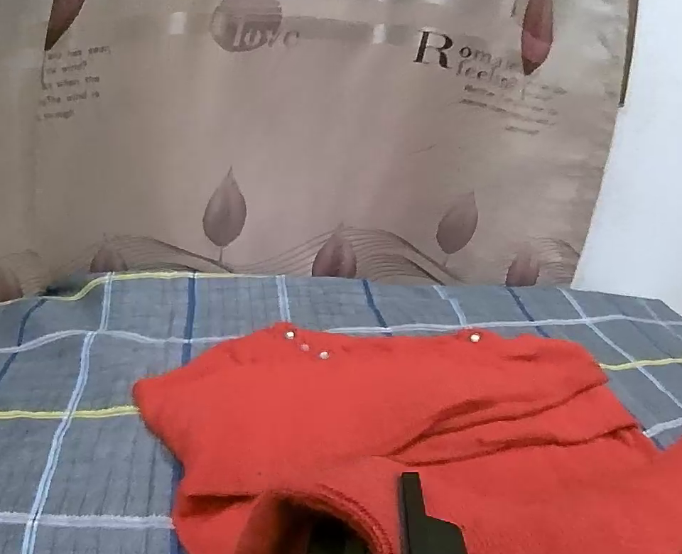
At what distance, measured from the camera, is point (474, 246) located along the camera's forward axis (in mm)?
574

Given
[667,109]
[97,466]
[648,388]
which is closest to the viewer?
[97,466]

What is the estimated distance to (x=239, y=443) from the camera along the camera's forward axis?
0.28 meters

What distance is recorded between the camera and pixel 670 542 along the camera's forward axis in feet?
0.36

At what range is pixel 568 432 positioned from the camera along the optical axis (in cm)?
31.7

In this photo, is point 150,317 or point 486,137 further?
point 486,137

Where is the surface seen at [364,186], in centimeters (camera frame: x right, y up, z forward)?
(2.6, 10.9, 51.7)

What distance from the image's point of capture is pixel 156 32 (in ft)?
1.27

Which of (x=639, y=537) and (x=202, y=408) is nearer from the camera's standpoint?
(x=639, y=537)

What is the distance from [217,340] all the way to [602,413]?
38.2 cm

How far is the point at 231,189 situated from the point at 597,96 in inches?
19.93

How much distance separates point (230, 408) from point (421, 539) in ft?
0.84

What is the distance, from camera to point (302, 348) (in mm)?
411

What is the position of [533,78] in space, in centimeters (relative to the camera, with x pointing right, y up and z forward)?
(23.3, 26.7, 48.3)

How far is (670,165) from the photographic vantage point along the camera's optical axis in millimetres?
585

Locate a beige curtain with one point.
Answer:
(275, 99)

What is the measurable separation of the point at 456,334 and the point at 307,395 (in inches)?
7.17

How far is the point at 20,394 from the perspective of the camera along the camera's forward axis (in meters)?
0.31

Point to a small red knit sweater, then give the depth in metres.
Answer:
(381, 413), 0.307 metres
